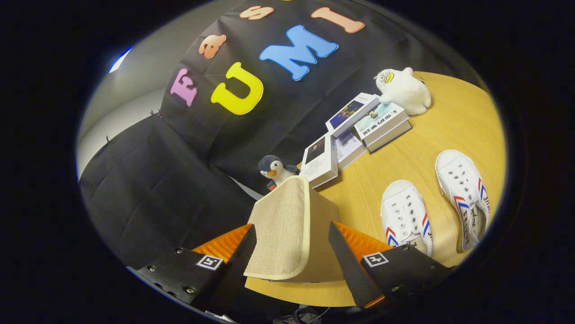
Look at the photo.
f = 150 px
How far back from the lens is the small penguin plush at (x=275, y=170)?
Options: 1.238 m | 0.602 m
0.602 m
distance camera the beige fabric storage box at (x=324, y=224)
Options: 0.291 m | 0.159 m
0.291 m
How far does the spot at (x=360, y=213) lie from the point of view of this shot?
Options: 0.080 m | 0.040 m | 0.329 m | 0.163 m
0.329 m
